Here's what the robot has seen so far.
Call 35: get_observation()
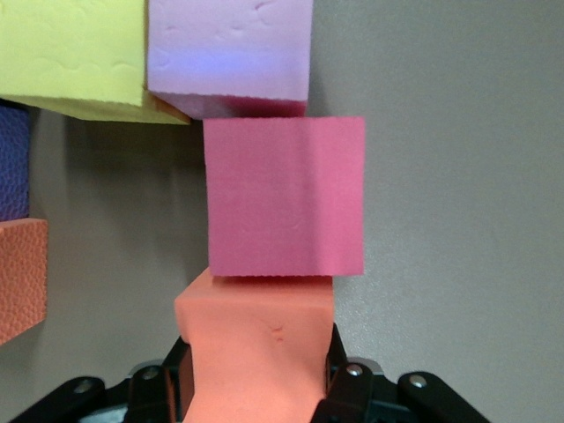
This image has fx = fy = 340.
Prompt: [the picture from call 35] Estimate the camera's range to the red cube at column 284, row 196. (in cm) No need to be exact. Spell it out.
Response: thirteen centimetres

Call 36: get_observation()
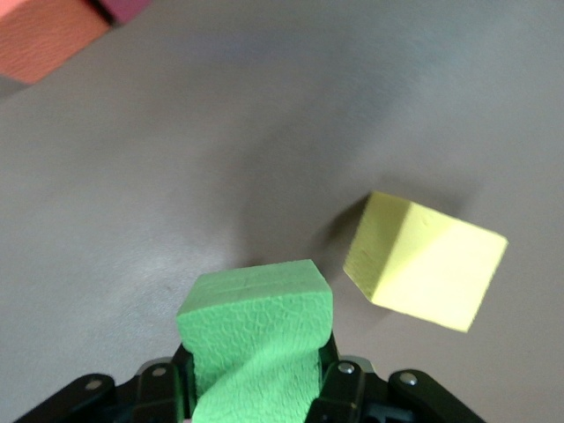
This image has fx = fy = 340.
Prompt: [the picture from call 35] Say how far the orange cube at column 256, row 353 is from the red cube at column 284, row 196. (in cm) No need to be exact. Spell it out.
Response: six centimetres

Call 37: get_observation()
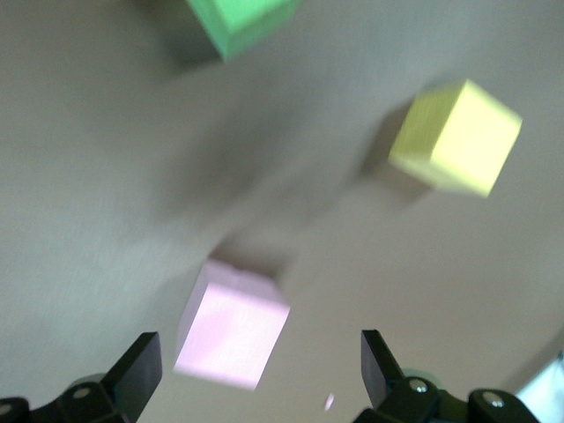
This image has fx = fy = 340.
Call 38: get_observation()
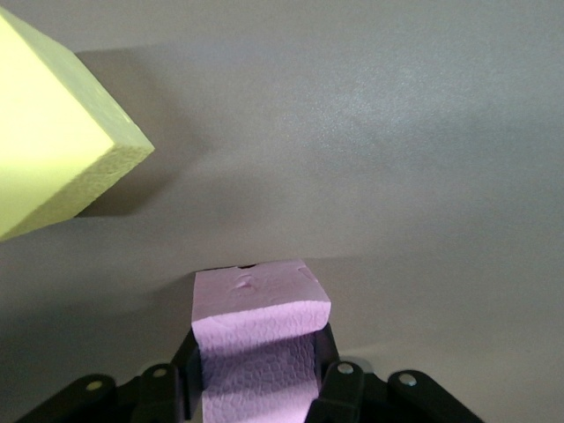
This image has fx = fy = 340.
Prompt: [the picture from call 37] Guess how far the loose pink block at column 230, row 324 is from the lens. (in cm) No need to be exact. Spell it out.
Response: twenty-three centimetres

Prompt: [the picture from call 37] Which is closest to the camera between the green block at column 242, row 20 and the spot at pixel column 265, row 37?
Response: the green block at column 242, row 20

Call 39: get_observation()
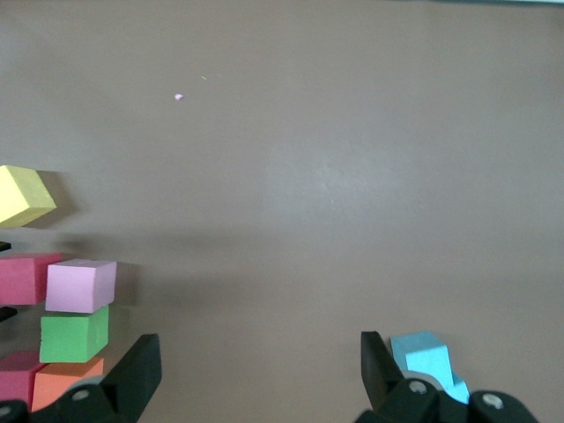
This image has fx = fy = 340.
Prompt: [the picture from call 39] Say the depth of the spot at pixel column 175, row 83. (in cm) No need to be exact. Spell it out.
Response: forty-nine centimetres

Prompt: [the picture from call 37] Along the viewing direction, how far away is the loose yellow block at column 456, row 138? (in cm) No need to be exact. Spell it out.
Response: twenty-five centimetres

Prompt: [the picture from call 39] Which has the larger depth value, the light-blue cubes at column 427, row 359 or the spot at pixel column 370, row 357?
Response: the light-blue cubes at column 427, row 359

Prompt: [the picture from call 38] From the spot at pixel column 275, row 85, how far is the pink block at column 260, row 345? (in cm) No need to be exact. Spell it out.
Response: thirteen centimetres

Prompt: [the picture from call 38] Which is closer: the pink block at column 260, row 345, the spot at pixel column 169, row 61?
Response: the pink block at column 260, row 345

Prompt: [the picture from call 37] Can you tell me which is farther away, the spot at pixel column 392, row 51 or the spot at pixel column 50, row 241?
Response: the spot at pixel column 392, row 51

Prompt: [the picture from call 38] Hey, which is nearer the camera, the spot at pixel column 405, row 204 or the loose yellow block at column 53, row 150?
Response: the loose yellow block at column 53, row 150

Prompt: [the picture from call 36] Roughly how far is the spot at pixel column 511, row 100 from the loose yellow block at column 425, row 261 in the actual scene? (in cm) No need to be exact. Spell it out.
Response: fourteen centimetres

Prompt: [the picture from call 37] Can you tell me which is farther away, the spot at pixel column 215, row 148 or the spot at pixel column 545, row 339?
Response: the spot at pixel column 545, row 339

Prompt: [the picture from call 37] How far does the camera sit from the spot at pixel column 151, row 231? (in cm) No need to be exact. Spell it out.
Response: twenty-six centimetres

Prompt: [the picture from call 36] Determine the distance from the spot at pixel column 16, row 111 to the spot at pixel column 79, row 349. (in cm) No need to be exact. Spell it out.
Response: sixteen centimetres

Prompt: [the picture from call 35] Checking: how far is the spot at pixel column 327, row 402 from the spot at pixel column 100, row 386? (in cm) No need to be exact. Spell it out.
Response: seven centimetres

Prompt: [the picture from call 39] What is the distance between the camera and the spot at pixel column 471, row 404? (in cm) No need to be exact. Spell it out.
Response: ten centimetres

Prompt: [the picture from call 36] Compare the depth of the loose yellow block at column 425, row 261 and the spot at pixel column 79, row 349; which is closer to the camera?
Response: the loose yellow block at column 425, row 261

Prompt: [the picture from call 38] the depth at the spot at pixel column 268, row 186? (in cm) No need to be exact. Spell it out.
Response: nineteen centimetres

